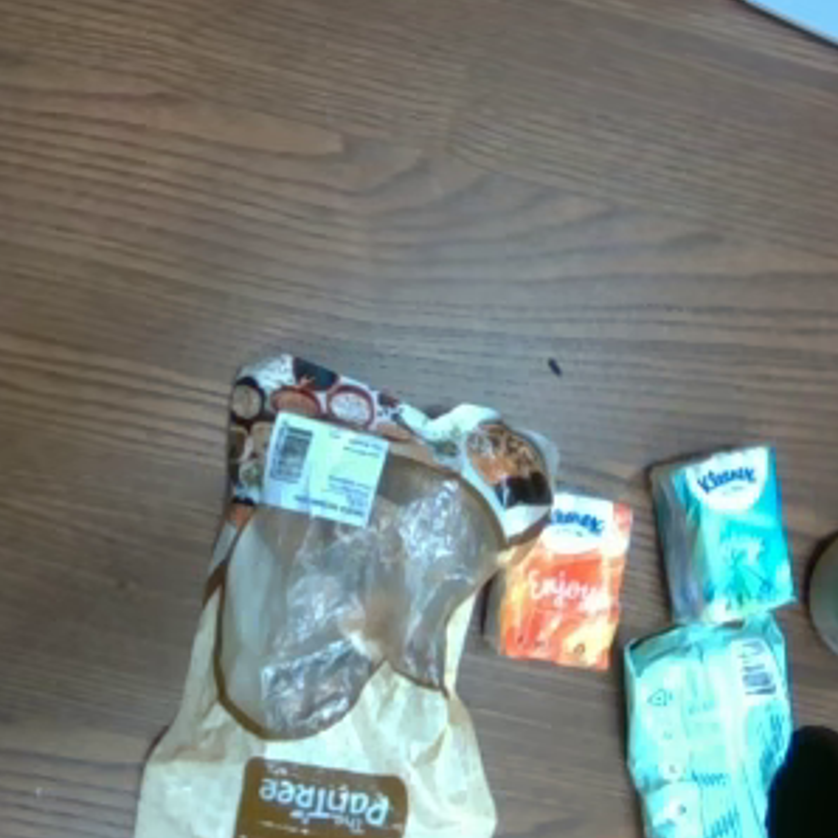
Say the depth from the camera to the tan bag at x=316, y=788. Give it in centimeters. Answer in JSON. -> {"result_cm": 37.5}
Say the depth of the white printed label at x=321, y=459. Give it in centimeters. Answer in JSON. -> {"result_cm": 37.9}
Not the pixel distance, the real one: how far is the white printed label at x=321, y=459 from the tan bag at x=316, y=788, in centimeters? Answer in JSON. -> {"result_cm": 13.5}
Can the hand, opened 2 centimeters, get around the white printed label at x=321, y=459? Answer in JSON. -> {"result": false}
